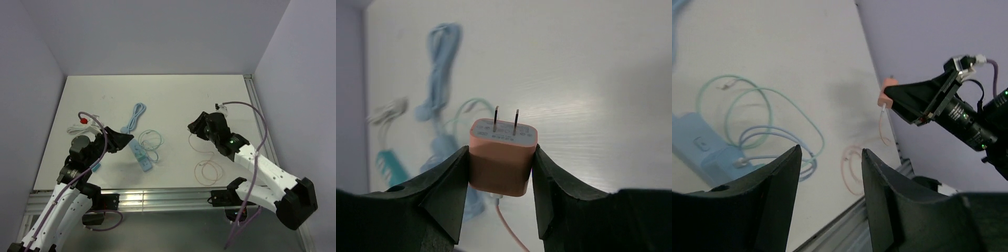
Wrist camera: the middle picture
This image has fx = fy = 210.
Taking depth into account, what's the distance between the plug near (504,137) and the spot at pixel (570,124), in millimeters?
175 mm
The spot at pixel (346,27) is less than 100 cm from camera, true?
yep
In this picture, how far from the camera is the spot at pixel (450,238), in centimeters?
9.5 cm
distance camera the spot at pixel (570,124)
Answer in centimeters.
27.6 cm
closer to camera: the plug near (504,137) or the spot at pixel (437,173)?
the spot at pixel (437,173)
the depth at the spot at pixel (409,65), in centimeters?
50.2 cm
